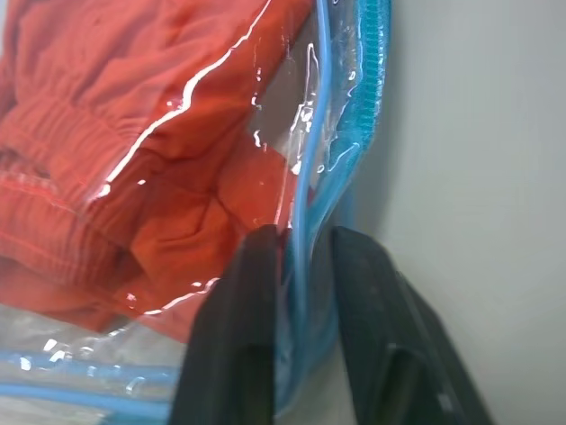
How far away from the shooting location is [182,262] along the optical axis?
106 mm

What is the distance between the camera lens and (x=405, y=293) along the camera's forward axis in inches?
2.77

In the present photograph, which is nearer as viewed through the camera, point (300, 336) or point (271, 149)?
point (300, 336)

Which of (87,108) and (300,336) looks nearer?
(300,336)

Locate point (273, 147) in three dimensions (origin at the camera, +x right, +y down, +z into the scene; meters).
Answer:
(-0.003, -0.022, 0.117)

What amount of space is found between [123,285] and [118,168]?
3.8cm

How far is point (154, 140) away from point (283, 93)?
0.145 ft

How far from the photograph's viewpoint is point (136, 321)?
0.12 metres

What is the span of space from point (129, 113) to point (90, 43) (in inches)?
1.50

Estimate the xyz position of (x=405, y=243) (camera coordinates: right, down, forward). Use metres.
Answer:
(0.038, 0.010, 0.110)

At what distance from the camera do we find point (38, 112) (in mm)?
130

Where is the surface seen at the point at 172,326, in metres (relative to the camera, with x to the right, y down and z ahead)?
(-0.034, 0.035, 0.108)

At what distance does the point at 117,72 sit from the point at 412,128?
0.10 metres

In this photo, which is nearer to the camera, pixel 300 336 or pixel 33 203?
pixel 300 336

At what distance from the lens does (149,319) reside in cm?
11.1

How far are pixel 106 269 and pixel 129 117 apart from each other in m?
0.05

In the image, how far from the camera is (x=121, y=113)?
0.373 ft

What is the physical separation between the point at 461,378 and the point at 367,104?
0.07 meters

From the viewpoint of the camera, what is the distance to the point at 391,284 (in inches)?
2.79

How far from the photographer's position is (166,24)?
0.394 ft

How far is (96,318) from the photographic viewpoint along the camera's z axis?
12.4 centimetres
